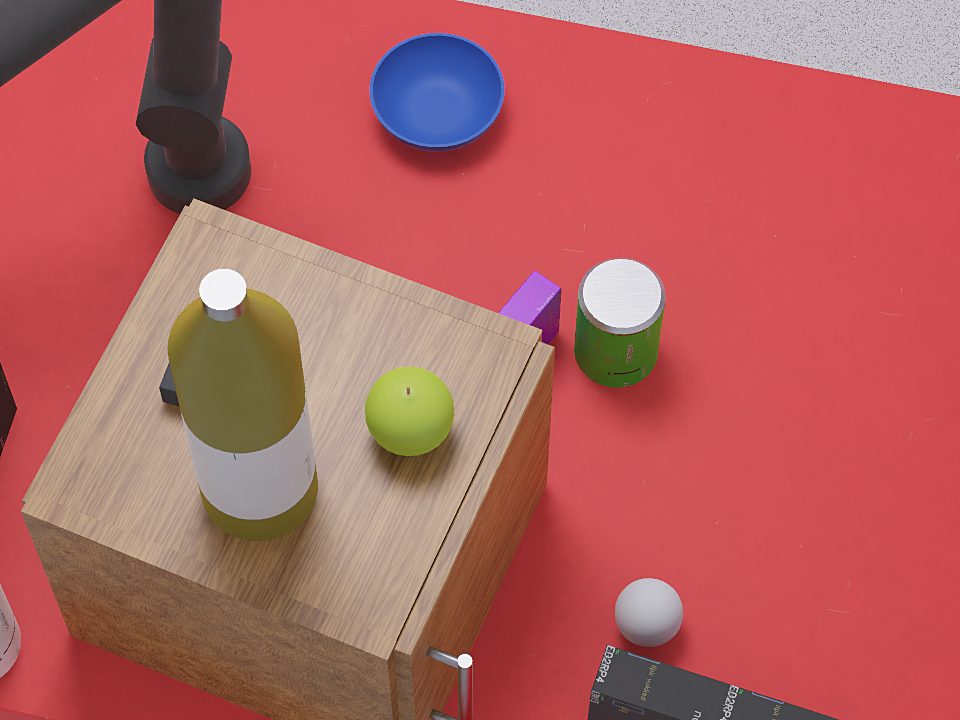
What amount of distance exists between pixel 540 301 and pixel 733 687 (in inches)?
14.97

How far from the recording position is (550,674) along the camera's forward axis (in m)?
2.137

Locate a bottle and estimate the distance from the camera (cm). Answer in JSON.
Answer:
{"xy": [244, 408], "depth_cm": 171.0}

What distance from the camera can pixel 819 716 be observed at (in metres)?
2.029

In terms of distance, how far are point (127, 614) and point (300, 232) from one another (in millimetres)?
447

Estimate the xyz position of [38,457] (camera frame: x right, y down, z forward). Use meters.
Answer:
(-0.382, 0.084, 2.226)

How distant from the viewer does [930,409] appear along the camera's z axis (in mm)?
2248

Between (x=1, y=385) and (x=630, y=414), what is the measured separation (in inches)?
21.32

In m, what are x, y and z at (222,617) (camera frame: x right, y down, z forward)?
(-0.194, 0.194, 1.940)

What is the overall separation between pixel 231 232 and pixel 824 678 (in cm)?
61.4

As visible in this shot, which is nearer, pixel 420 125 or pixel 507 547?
pixel 507 547

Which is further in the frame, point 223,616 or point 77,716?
point 77,716

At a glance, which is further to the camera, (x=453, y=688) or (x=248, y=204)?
(x=248, y=204)

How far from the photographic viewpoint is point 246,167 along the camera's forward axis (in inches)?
91.43

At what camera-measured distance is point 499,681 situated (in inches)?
84.04

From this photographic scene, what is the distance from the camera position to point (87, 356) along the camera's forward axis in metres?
2.271

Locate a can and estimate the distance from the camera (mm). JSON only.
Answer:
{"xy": [619, 322], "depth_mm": 2162}

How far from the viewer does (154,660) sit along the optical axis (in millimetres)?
2113

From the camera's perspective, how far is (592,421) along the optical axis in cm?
224.3
